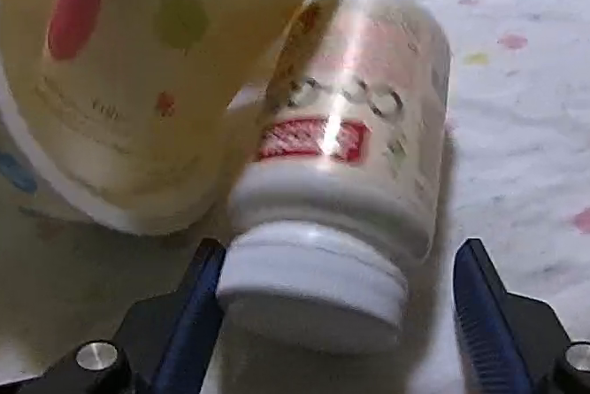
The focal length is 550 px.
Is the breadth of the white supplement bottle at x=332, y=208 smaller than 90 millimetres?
Yes
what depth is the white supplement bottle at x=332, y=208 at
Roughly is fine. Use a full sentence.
The white supplement bottle at x=332, y=208 sits 102 millimetres from the camera.
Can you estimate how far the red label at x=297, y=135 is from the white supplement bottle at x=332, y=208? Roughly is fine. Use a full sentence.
The straight-line distance between the white supplement bottle at x=332, y=208 and the red label at x=297, y=135 is 17 millimetres.
